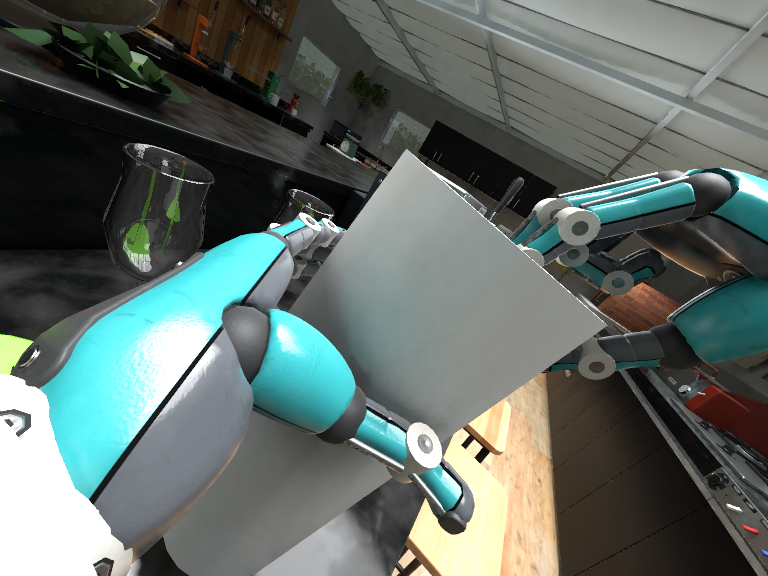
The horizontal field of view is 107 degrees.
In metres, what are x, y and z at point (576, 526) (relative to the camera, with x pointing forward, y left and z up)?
(1.546, -1.038, -1.286)

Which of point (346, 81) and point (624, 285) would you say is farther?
point (346, 81)

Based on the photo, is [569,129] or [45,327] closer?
[45,327]

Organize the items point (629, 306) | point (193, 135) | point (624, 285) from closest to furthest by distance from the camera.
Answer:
point (624, 285), point (193, 135), point (629, 306)

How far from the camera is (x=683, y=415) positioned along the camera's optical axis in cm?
151.4

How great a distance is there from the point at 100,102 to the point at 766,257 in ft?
1.48

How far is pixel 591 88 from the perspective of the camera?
8.424 feet

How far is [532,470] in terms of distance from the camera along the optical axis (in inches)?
78.49

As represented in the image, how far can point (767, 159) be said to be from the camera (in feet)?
7.04

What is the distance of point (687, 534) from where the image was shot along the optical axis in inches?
42.65

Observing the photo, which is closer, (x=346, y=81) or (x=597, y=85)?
(x=597, y=85)

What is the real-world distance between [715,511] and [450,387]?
1.73 meters

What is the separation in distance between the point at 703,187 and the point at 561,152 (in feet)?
18.23

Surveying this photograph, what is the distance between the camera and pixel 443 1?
8.818ft

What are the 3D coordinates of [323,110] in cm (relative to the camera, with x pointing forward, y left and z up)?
(560.4, 118.2, 346.8)

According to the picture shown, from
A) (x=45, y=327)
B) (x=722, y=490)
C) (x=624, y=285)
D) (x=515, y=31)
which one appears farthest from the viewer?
(x=515, y=31)

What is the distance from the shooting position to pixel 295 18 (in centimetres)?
423.9

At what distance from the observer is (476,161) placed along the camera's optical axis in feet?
16.22

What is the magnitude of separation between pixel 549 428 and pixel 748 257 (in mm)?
3171

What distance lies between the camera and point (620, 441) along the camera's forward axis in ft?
5.63

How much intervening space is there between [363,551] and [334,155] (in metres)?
1.01

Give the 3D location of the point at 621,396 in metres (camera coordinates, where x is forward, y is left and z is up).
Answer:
(2.017, -1.670, -0.763)

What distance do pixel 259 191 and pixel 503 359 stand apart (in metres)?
0.50
